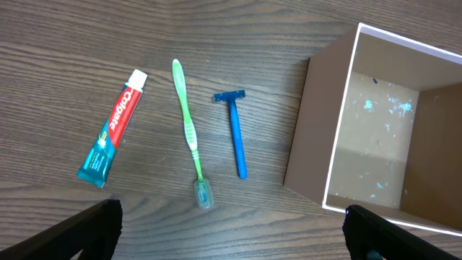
1. Checking alignment with the green toothbrush at pixel <203, 188>: does the arm go left or right?
A. left B. right
A. left
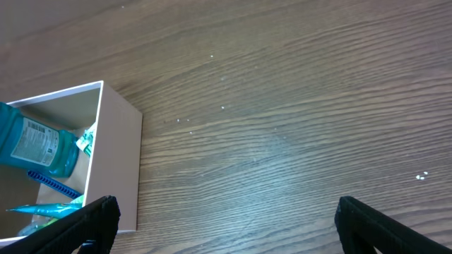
2. Checking alignment with the box at pixel <87, 104>: does the arm go left or right?
A. left B. right
A. left
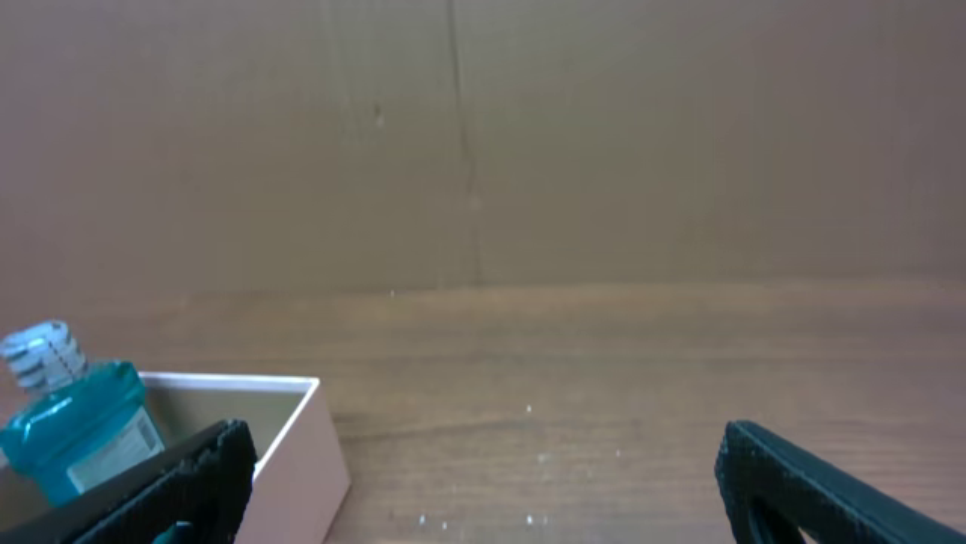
3. Checking alignment with the box at pixel <299, 488>: does the arm go left or right?
A. left B. right
A. left
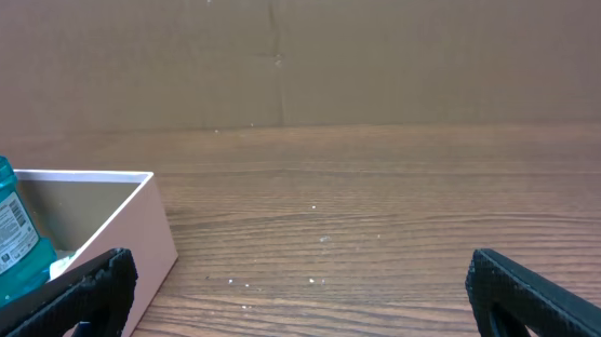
4. Checking alignment with the teal mouthwash bottle at pixel <4, 256>: does the arm go left or right?
A. right B. left
B. left
